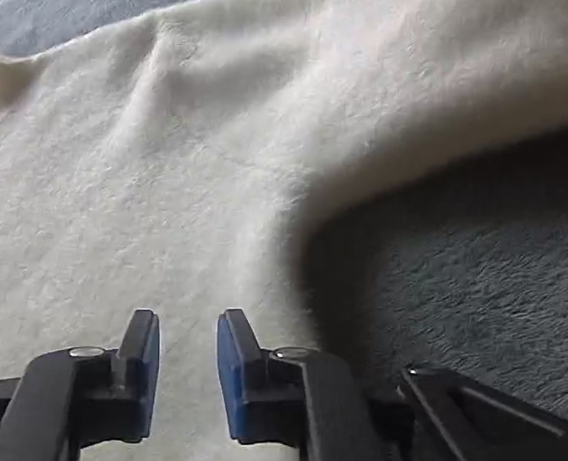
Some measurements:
Relative to pixel <277, 324>, pixel <41, 230> is further back by 10 cm.
Between pixel <497, 173> and the sweater at <174, 170>, the one closer to the camera is pixel <497, 173>.
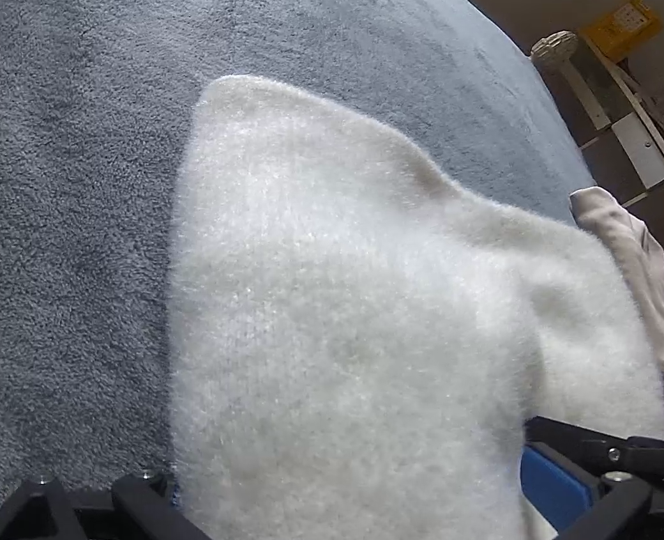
Relative to the beige cloth at <640, 265>, the shelf at <634, 112> is further back by 78 cm.
Between pixel <558, 432> and pixel <544, 196>, the one closer to the camera is pixel <558, 432>.
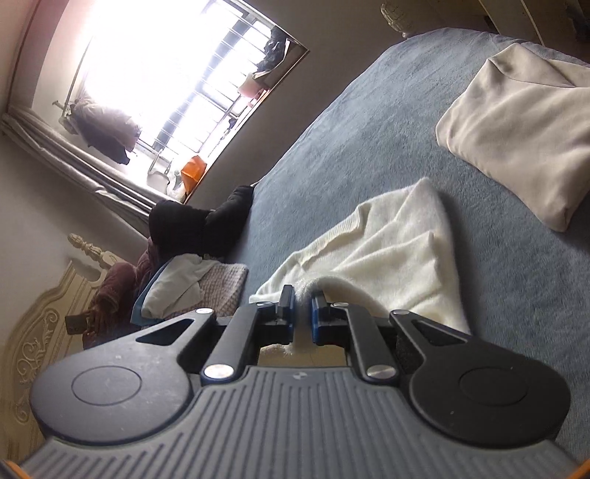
Relative to pixel <313, 221>, pixel <68, 163> is further back by 85 cm.
Between pixel <243, 276> and the sweater at <387, 250>, the one closer to the camera is the sweater at <387, 250>.
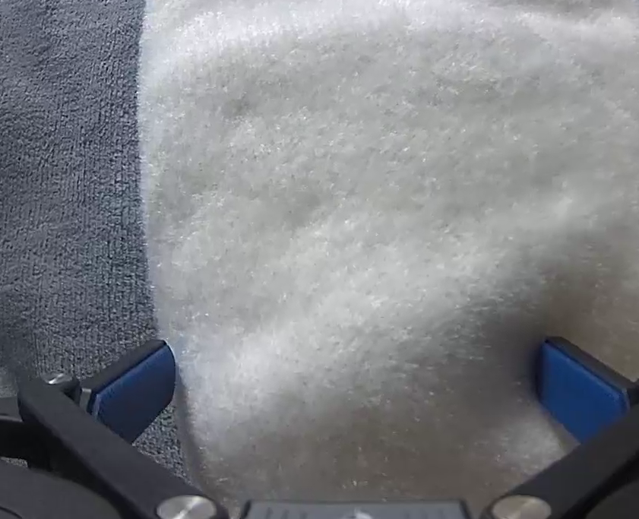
Relative to pixel <207, 309>, pixel <55, 157> is further back by 8 cm.
Between the white sweater at <412, 181> and pixel <536, 46>, the one closer to the camera is the white sweater at <412, 181>.
